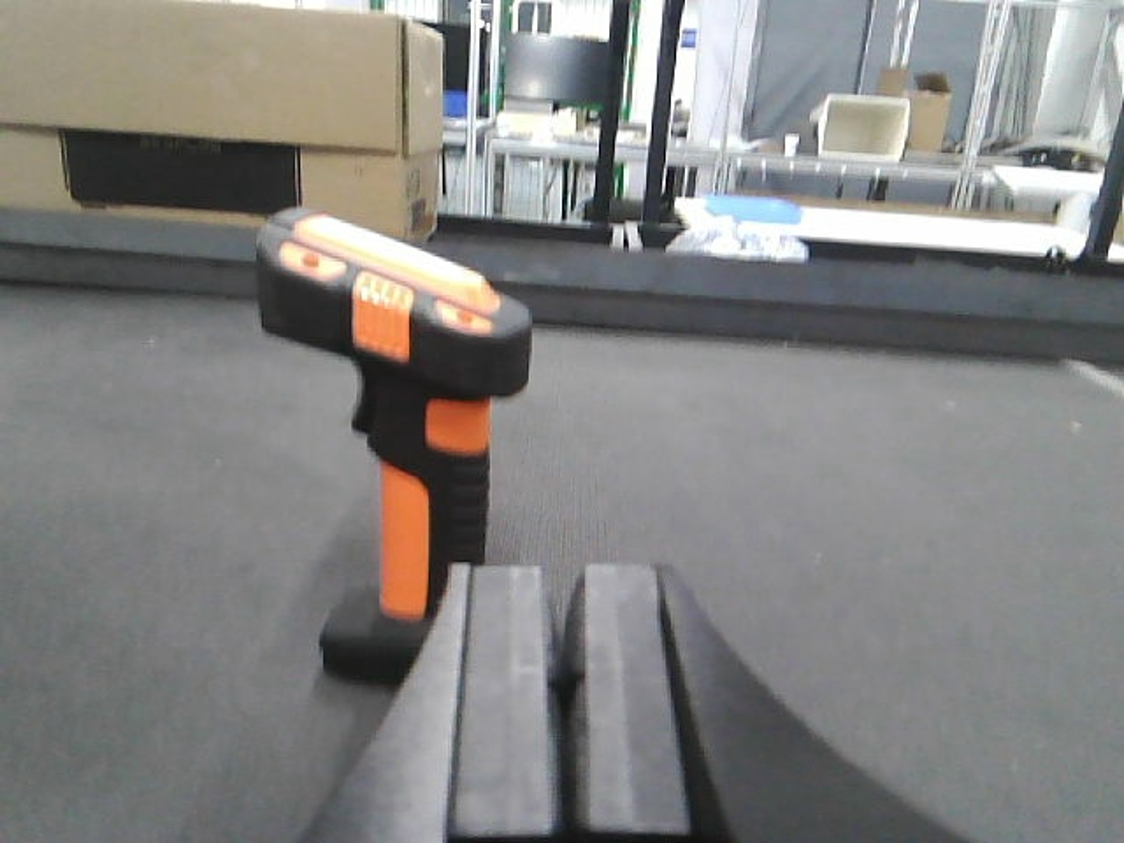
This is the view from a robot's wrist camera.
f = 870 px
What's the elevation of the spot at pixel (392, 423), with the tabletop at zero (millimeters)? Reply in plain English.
Its height is 116 millimeters.
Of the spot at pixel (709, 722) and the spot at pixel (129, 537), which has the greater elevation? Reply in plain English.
It's the spot at pixel (709, 722).
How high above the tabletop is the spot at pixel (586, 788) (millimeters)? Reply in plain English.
It's 185 millimeters up.
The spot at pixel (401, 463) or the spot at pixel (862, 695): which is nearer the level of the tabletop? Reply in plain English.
It's the spot at pixel (862, 695).
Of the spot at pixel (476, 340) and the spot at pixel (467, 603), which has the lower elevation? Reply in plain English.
The spot at pixel (476, 340) is lower.
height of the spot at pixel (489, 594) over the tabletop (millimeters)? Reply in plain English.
Its height is 185 millimeters.
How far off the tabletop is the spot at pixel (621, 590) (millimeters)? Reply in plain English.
It's 186 millimeters up.
